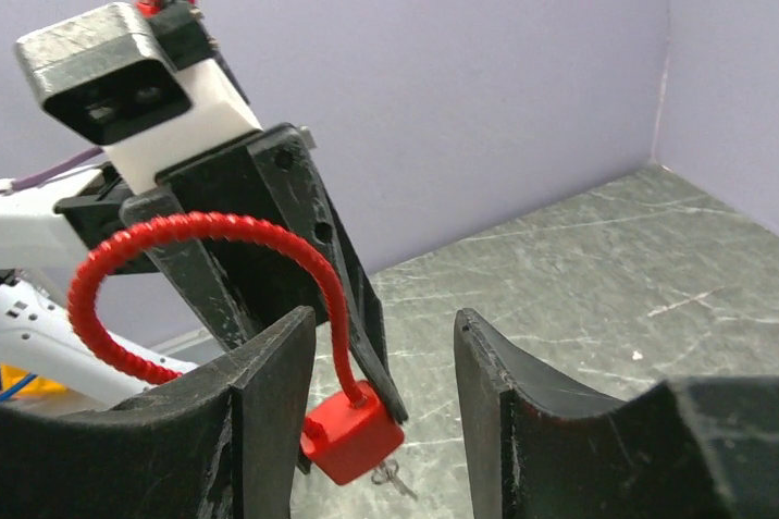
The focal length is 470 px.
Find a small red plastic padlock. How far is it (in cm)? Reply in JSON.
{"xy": [355, 435], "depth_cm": 17.3}
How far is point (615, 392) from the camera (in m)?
0.52
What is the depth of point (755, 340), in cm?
52.6
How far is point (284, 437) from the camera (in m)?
0.11
